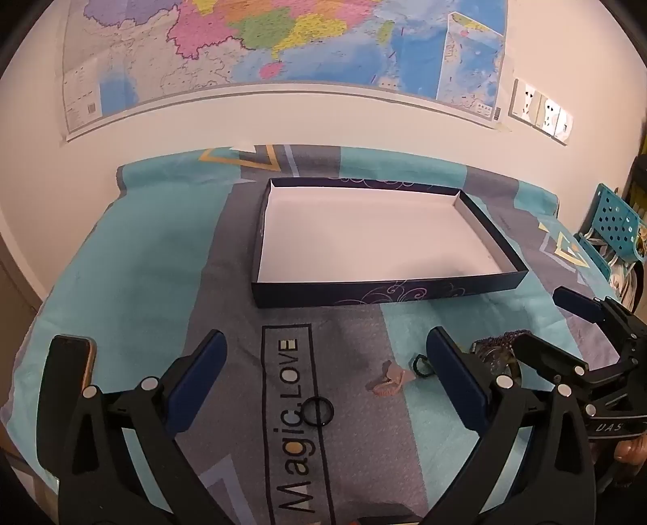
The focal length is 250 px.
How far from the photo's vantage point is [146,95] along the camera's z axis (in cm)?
27.7

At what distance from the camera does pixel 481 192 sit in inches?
17.09

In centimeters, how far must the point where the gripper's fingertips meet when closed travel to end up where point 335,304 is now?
7.8

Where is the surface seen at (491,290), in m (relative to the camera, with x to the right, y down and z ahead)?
(0.181, 0.033, 0.228)

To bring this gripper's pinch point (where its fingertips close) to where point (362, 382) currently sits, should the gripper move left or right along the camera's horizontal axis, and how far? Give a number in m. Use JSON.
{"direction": "right", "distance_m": 0.027}

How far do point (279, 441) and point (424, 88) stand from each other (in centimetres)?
49.1

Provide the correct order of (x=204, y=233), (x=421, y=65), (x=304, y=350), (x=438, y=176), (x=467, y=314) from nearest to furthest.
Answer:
(x=304, y=350), (x=467, y=314), (x=204, y=233), (x=421, y=65), (x=438, y=176)

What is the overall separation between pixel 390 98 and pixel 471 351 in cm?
38.1

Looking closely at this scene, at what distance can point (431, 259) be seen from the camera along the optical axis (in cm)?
26.3

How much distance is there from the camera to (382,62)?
292mm

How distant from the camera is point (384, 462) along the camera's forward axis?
11.9cm

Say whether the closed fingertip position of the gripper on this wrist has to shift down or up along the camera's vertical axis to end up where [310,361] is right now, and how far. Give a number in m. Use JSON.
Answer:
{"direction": "down", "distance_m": 0.040}

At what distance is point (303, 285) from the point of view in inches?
7.42

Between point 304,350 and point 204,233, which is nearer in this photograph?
point 304,350

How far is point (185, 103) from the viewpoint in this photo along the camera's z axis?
12.10 inches

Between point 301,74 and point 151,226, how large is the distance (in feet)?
1.031

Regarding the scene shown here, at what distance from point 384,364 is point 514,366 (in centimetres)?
12.3

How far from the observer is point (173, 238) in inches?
10.26

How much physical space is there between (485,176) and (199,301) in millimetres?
537

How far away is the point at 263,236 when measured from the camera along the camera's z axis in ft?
0.885

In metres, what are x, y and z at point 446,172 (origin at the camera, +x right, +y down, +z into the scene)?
(0.228, -0.167, 0.409)

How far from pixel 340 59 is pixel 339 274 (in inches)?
12.84

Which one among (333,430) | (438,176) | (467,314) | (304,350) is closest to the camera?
(333,430)

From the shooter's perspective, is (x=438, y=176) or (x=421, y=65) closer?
(x=421, y=65)

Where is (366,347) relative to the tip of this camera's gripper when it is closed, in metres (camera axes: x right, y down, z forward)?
(0.032, 0.034, 0.054)

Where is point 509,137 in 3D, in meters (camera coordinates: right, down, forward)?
(0.388, -0.261, 0.368)

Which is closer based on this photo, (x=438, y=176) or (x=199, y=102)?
(x=199, y=102)
